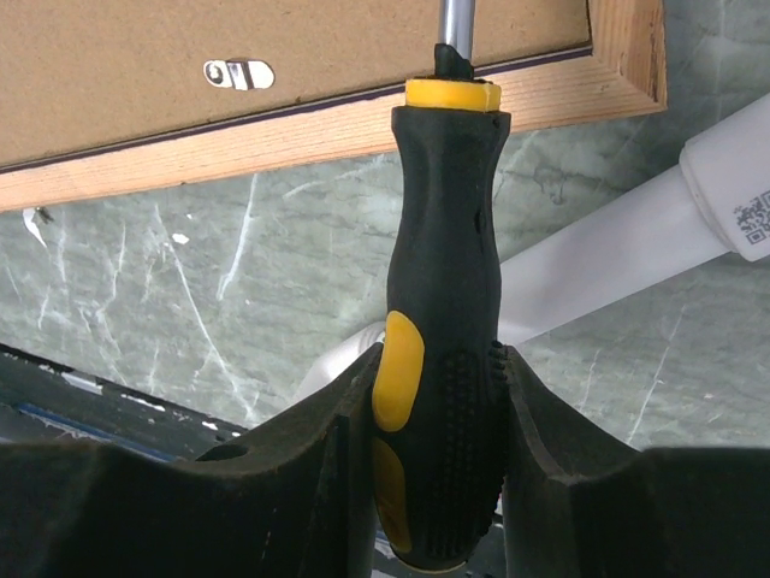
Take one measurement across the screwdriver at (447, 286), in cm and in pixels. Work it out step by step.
Physical span ≈ 2.3 cm
Edges: (387, 285), (499, 287)
Apparent span = sqrt((499 - 387)^2 + (287 - 285)^2) = 112 px
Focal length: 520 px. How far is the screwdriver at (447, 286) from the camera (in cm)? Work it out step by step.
Distance = focal length * physical span / apparent span = 520 * 2.3 / 112 = 10.7 cm
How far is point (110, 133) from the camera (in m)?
0.183
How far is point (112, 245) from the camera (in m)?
0.236
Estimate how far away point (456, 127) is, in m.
0.095
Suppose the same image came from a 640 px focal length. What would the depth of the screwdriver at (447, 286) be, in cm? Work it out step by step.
Distance = focal length * physical span / apparent span = 640 * 2.3 / 112 = 13.1 cm
